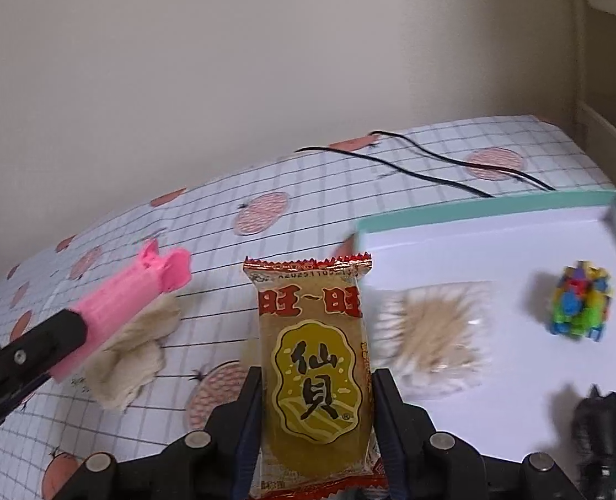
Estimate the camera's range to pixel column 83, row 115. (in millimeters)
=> 446 mm
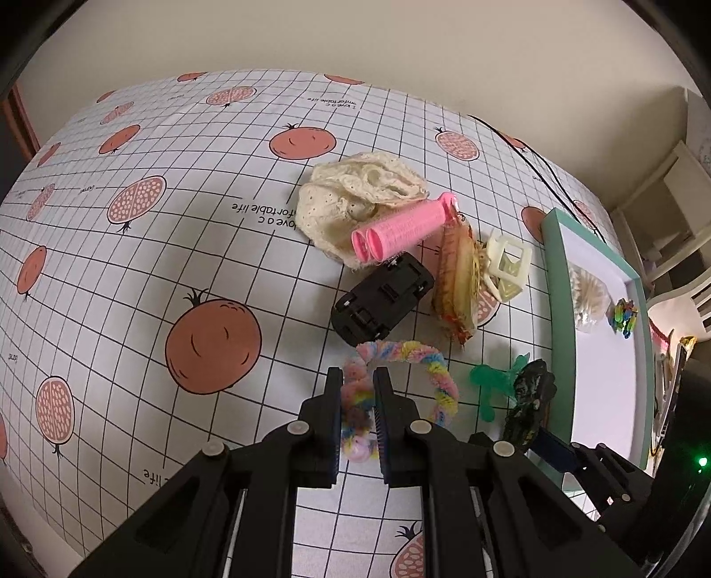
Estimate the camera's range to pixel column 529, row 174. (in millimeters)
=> 311 mm
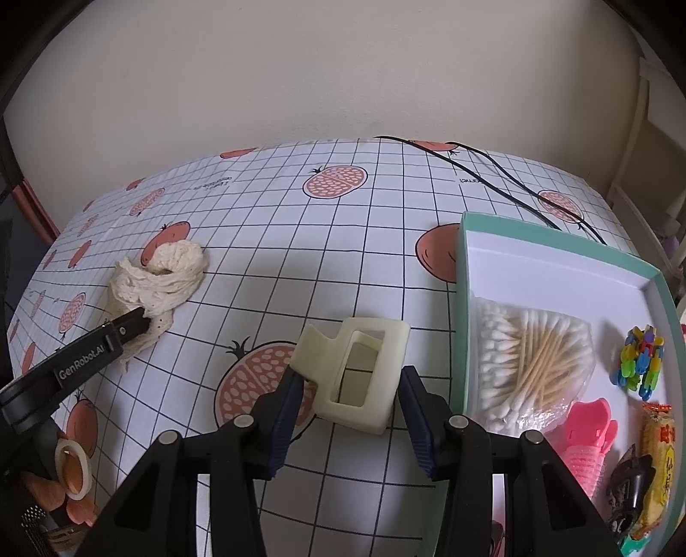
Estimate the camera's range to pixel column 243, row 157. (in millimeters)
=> 324 mm
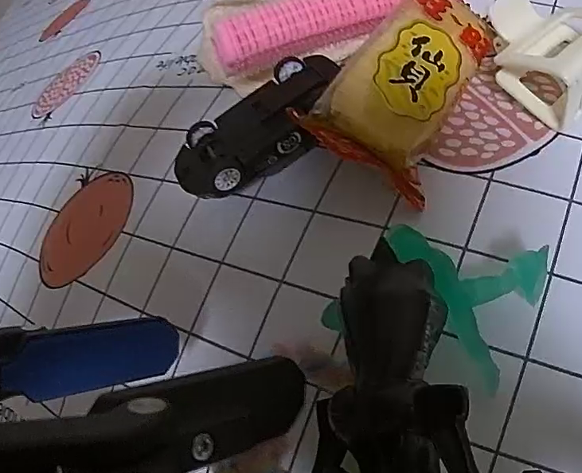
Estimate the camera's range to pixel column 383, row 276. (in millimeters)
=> 123 mm
